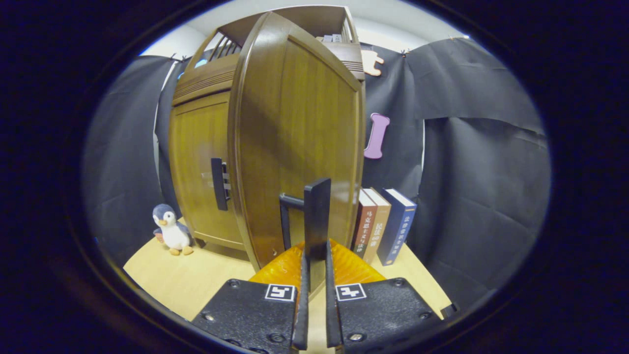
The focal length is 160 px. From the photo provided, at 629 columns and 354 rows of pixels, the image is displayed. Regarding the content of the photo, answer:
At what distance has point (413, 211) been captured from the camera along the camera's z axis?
1.200 ft

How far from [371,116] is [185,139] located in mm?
901

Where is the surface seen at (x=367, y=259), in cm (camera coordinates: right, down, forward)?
(17.7, 30.0, 44.8)

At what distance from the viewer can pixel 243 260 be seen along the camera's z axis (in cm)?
45.6

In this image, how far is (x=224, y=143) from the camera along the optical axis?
1.049 feet

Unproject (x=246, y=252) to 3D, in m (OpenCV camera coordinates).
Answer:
(-0.261, 0.310, 0.497)

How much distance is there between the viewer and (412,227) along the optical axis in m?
0.963

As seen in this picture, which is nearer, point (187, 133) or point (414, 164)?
point (187, 133)

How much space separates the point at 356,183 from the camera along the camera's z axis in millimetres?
331

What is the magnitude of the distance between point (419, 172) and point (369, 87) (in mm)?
715

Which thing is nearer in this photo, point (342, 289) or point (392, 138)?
point (342, 289)

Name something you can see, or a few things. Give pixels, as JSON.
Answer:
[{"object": "plush penguin", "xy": [169, 230]}]

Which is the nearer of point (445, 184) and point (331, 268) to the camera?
point (331, 268)

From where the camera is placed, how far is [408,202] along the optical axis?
1.267ft

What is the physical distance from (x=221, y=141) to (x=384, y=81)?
3.350 ft

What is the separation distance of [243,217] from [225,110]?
0.330 m

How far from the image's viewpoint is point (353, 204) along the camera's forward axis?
0.343 metres

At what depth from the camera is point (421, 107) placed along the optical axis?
0.737 meters
